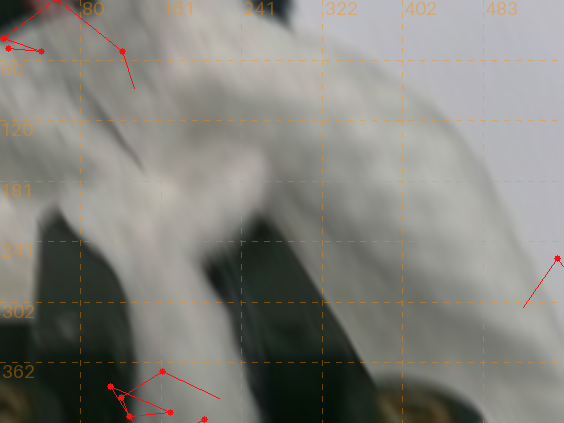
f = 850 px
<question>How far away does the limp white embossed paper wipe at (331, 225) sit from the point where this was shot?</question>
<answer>About 9.8 centimetres.</answer>
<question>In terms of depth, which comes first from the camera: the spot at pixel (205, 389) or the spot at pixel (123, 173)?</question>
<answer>The spot at pixel (205, 389).</answer>
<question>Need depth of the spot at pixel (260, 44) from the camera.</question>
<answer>About 9.1 centimetres.</answer>
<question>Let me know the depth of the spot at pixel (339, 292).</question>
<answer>About 10.1 centimetres.</answer>
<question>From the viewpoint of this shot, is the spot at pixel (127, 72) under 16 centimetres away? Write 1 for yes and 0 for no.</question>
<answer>1</answer>
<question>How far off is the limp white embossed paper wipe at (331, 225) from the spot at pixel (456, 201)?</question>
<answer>About 1.3 centimetres.</answer>
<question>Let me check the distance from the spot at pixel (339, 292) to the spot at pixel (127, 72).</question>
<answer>About 3.5 centimetres.</answer>
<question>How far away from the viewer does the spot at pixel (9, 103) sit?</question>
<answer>About 9.8 centimetres.</answer>
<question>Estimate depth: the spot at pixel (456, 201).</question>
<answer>About 9.4 centimetres.</answer>
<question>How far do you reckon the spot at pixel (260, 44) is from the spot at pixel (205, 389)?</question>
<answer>About 3.6 centimetres.</answer>
